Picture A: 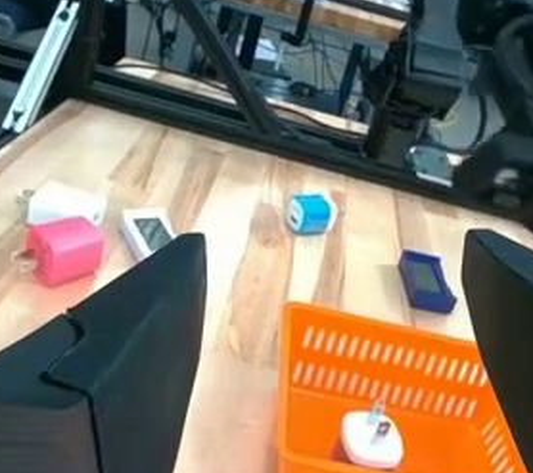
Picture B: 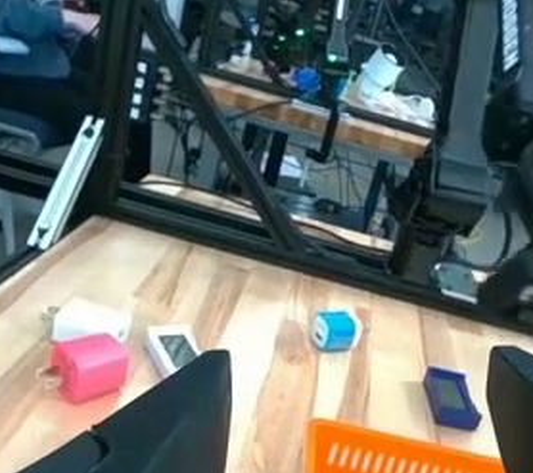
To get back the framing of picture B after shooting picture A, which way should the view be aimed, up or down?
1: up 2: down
1
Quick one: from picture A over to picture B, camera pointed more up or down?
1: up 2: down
1
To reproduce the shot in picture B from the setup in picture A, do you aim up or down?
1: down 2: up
2
